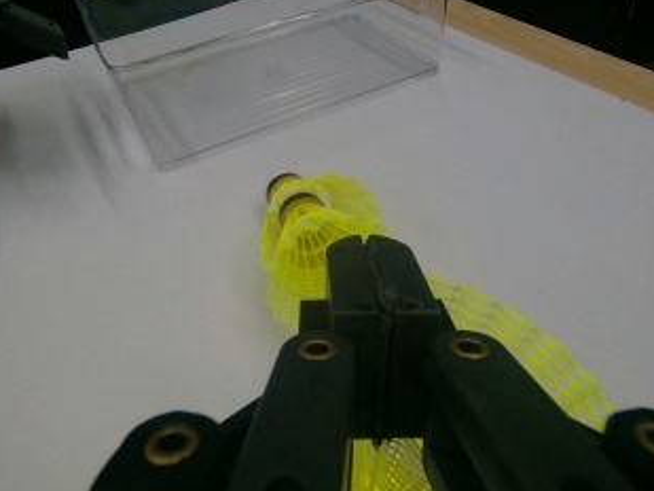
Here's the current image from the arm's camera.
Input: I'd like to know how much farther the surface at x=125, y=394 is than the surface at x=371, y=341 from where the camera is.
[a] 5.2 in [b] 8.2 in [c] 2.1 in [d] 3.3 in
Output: a
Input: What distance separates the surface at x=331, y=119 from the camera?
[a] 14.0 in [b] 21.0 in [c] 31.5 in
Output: a
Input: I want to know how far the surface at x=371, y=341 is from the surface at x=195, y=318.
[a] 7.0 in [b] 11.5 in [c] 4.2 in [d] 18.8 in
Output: a
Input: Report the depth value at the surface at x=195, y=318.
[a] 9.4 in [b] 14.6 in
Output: a
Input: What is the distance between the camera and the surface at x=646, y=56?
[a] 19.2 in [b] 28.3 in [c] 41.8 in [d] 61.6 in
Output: d
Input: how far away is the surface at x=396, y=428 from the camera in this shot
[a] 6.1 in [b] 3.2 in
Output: b
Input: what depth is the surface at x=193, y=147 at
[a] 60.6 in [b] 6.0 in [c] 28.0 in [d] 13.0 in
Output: d
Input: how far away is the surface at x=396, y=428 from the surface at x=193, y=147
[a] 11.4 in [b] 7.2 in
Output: a
